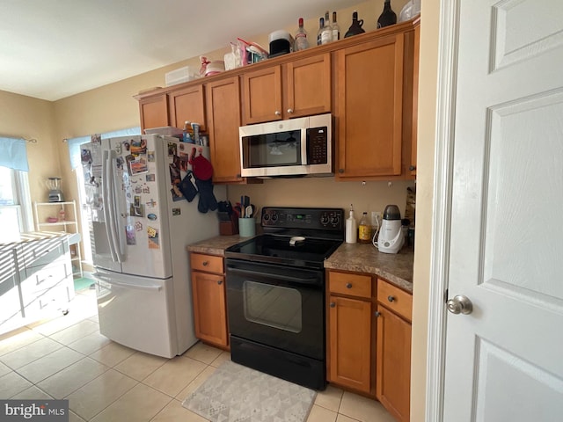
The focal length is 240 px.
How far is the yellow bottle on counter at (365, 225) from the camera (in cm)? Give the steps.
Edges: (364, 211), (364, 242)
True span ≈ 23.3 cm
Span in the image = 242 - 211 = 31 px
Distance from the camera = focal length · true span / span in the image = 240 · 23.3 / 31 = 180.4 cm
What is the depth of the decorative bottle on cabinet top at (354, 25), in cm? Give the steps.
Edges: (356, 11), (346, 37)
True span ≈ 18.5 cm
Span in the image = √((356 - 346)² + (37 - 11)²) = 28 px
Distance from the camera = focal length · true span / span in the image = 240 · 18.5 / 28 = 158.6 cm
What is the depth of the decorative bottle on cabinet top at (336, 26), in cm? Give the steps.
Edges: (333, 11), (336, 40)
True span ≈ 20.3 cm
Span in the image = √((336 - 333)² + (40 - 11)²) = 29 px
Distance from the camera = focal length · true span / span in the image = 240 · 20.3 / 29 = 168.0 cm
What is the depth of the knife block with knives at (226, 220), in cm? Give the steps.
Edges: (228, 200), (228, 235)
True span ≈ 32.7 cm
Span in the image = 235 - 200 = 35 px
Distance from the camera = focal length · true span / span in the image = 240 · 32.7 / 35 = 224.2 cm
